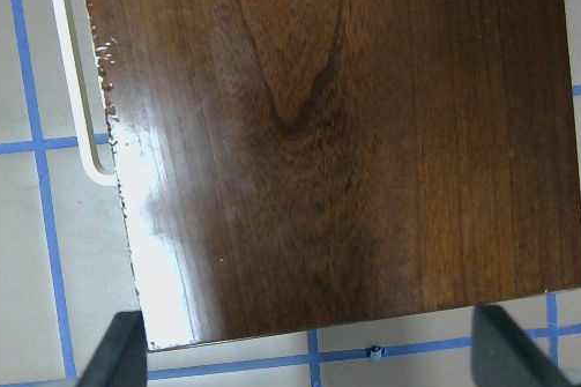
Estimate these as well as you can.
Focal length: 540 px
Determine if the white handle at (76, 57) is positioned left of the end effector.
yes
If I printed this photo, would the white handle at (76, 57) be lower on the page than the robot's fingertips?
No.
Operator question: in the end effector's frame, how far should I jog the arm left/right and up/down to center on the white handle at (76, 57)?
138 mm to the left; 82 mm up.
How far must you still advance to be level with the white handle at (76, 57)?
Approx. 206 mm.
